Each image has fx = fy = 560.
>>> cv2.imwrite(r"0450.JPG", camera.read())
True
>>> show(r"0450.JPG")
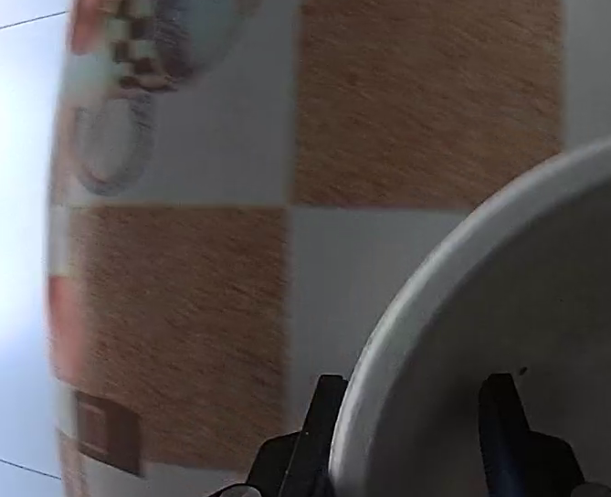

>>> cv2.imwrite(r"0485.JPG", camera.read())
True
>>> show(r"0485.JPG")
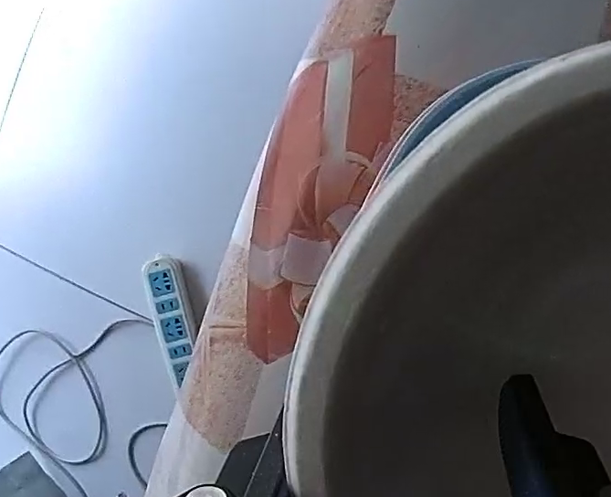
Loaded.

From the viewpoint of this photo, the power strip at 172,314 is 77.9 cm away.
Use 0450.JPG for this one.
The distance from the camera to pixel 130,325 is 14.0 cm.
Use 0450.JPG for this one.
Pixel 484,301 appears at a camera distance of 9.7 cm.
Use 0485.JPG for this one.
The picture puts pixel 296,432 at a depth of 9.3 cm.
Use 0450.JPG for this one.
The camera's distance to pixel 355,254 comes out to 12.7 cm.
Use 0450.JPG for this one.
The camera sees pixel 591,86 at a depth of 11.5 cm.
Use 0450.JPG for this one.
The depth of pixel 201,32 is 13.3 cm.
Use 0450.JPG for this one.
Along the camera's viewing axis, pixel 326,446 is 9.6 cm out.
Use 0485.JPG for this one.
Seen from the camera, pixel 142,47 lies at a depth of 79.1 cm.
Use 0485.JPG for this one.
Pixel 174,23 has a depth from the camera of 77.8 cm.
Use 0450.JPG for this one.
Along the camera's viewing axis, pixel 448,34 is 12.2 cm out.
